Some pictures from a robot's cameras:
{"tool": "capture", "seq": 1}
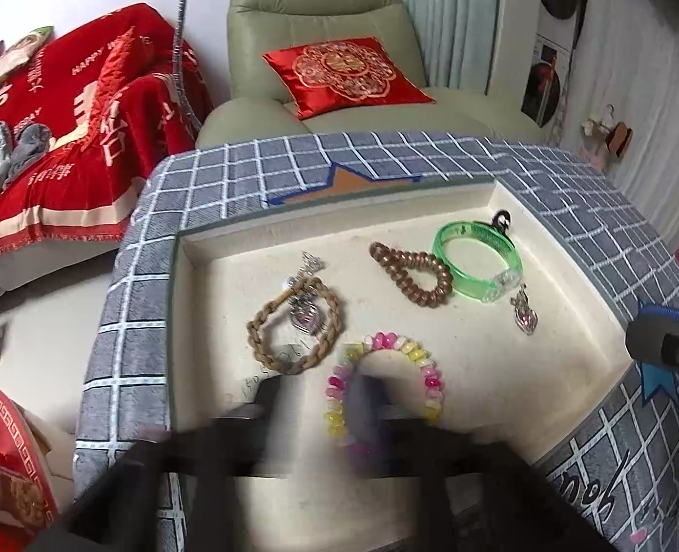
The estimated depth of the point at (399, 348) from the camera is 17.2 cm.
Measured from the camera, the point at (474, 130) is 66.7 cm away.
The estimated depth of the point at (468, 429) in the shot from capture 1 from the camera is 14.0 cm.
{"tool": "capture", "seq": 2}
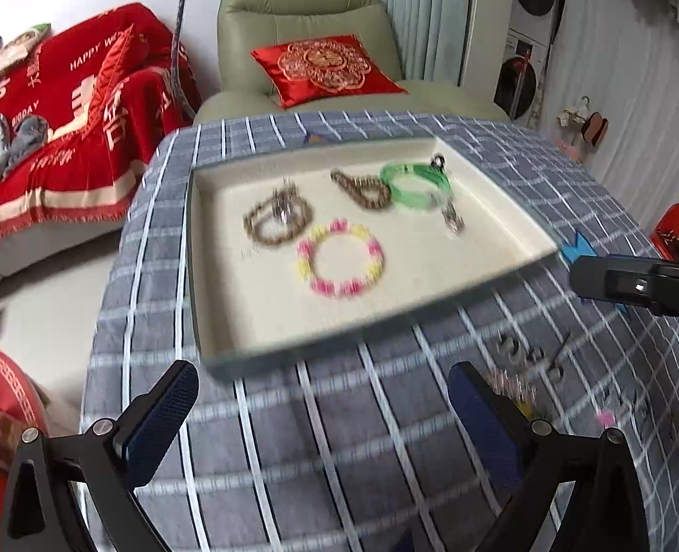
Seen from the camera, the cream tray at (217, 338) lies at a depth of 17.5 cm.
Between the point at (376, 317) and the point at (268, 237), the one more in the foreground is the point at (376, 317).
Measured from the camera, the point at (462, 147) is 39.9 cm away.
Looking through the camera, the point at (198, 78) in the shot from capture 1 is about 101.2 cm away.
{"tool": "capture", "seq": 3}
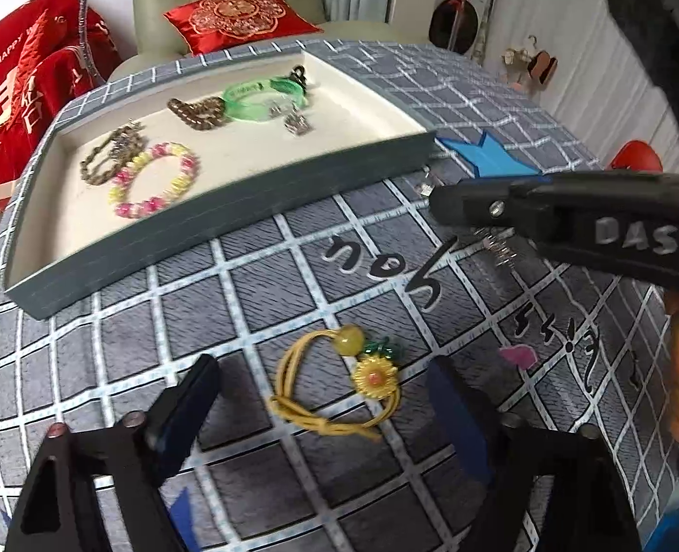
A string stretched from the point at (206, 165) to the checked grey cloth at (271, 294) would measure 11.4 cm.
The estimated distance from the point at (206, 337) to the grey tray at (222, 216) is 6.3 cm.
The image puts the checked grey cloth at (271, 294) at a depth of 14.3 cm.
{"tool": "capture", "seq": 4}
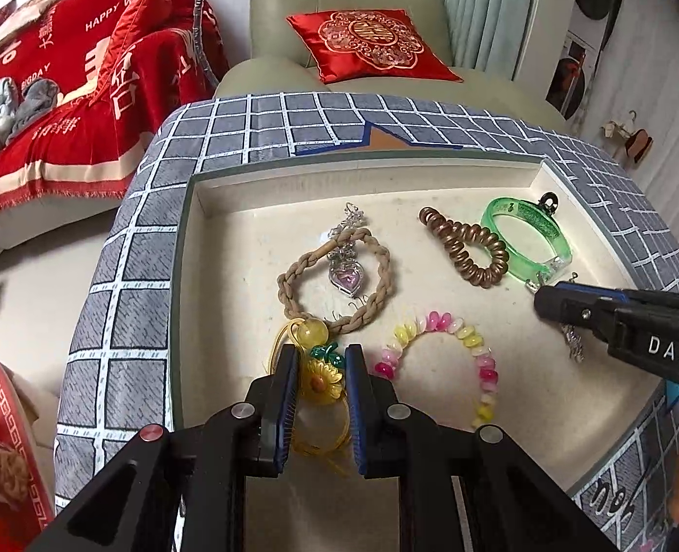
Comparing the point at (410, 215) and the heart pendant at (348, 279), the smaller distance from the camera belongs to the heart pendant at (348, 279).
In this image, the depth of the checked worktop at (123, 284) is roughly 14.4 cm.
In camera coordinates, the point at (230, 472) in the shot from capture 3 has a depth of 9.7 cm.
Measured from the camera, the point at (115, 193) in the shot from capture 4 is 63.2 cm away.
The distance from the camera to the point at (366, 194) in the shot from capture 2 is 28.0 cm.
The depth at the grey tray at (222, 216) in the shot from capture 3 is 14.7 cm.
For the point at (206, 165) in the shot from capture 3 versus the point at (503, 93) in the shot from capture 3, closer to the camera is the point at (206, 165) in the shot from capture 3.
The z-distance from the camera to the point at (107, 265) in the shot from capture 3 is 12.3 cm.
